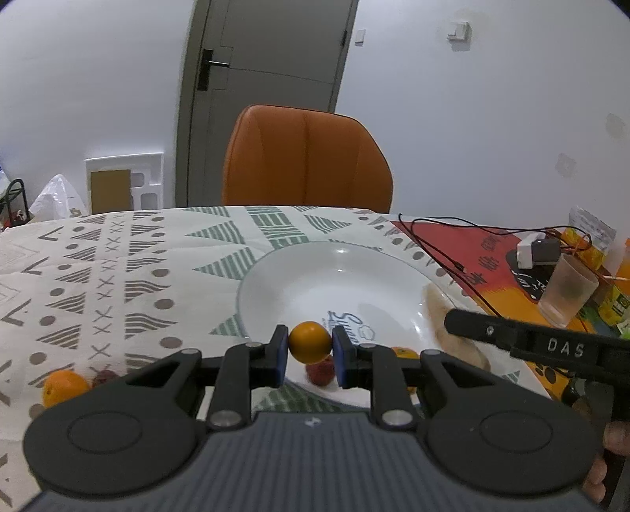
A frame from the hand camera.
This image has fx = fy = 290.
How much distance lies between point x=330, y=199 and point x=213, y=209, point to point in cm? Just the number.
41.5
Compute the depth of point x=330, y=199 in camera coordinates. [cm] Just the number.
78.3
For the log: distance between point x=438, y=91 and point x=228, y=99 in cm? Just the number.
104.2
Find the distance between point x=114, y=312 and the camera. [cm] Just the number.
21.8
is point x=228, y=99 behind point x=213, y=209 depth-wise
yes
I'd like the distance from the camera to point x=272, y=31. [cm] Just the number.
119.0
